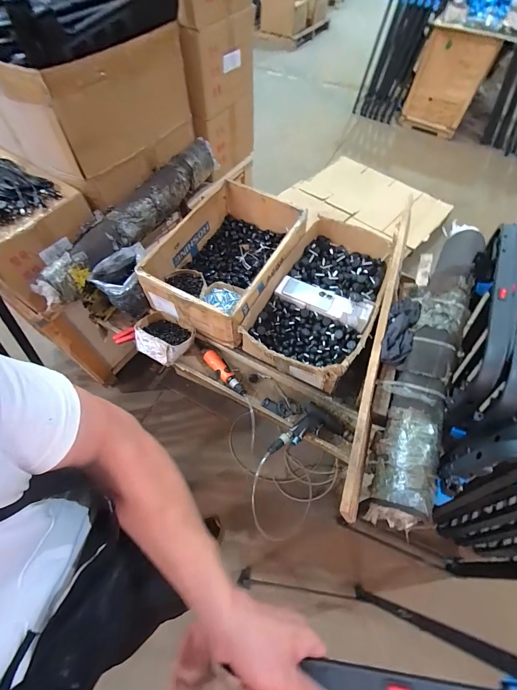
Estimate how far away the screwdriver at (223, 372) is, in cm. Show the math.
Edges: (204, 350), (243, 395)
Physical size across the line of sight ≈ 18.6 cm
Size in the image = √((243 − 204)² + (395 − 350)²) = 60 px
Focal length ≈ 310 px
Depth = focal length × physical size / size in the image = 310 × 18.6 / 60 = 96.1 cm
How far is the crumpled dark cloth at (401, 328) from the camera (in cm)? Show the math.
Edges: (409, 297), (391, 366)
Physical size across the line of sight ≈ 19.4 cm
Size in the image = √((409 − 391)² + (366 − 297)²) = 71 px
Depth = focal length × physical size / size in the image = 310 × 19.4 / 71 = 84.7 cm
